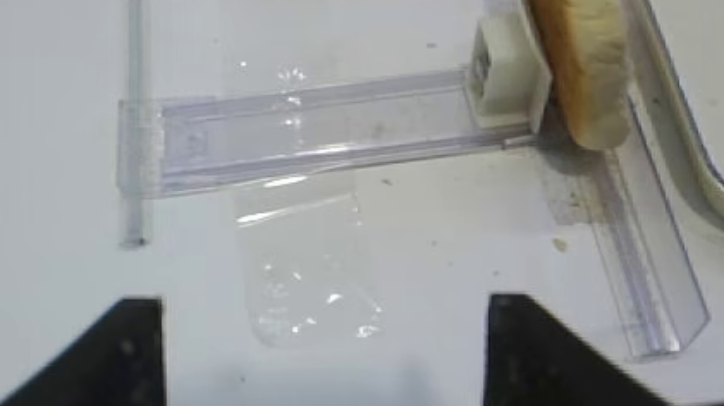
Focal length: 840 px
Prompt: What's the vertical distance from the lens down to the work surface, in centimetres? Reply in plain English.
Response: The lens's height over the work surface is 27.1 cm.

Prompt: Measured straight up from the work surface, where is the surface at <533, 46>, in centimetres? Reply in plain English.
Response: The surface at <533, 46> is 5.4 cm above the work surface.

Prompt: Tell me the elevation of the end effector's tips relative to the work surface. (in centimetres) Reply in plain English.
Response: The tool tip's height over the work surface is 15.2 cm.

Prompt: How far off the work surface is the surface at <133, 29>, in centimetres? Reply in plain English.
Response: The surface at <133, 29> is 0.0 cm above the work surface.

